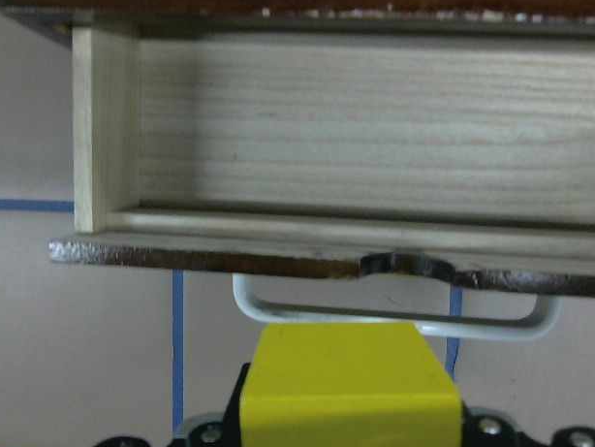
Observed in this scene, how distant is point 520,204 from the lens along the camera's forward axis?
247 millimetres

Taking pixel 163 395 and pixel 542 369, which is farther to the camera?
pixel 163 395

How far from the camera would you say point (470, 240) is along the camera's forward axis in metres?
0.215

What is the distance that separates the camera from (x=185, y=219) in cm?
23.2

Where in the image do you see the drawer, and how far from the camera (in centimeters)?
(359, 135), 25.5 centimeters

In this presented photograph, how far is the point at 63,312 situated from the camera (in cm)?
41.5

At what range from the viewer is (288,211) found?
26.2 cm

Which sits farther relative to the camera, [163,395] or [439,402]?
[163,395]

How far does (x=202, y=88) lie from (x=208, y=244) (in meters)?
0.102

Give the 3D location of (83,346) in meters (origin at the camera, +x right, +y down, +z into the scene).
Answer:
(-0.197, 0.113, 0.416)

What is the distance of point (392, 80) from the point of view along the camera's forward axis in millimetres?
251

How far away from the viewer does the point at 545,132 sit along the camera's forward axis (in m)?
0.243

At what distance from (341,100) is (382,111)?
0.024 meters

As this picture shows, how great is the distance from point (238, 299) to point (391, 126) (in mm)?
128

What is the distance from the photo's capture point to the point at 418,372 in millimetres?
114

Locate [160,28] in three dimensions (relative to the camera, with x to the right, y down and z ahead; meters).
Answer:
(-0.078, -0.112, 0.258)

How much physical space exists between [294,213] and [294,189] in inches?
0.55

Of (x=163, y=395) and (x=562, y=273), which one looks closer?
(x=562, y=273)
